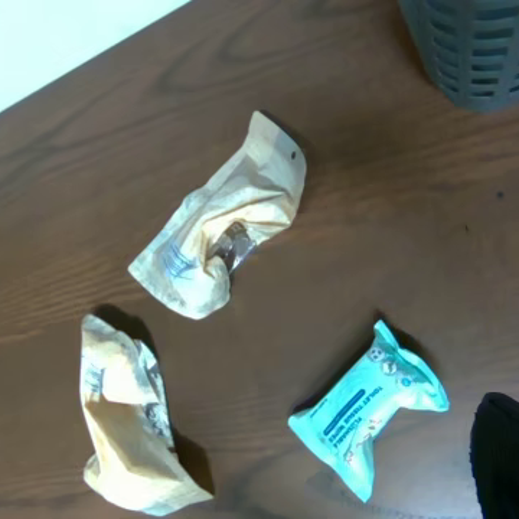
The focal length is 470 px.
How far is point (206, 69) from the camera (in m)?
0.56
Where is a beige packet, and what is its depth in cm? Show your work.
Pixel: (238, 209)
Opposite edges: (163, 301), (293, 142)
Size in pixels = √((293 − 163)² + (301 − 142)²) = 205 px
Physical size ≈ 20.5 cm
Distance from the camera = focal length × physical size ÷ size in pixels = 470 × 20.5 ÷ 205 = 47.0 cm
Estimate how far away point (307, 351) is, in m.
0.44
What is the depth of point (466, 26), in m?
0.29
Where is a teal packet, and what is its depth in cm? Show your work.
Pixel: (388, 382)
Opposite edges: (326, 461), (419, 359)
Size in pixels = √((419 − 326)² + (461 − 359)²) = 138 px
Physical size ≈ 11.2 cm
Distance from the camera = focal length × physical size ÷ size in pixels = 470 × 11.2 ÷ 138 = 38.1 cm
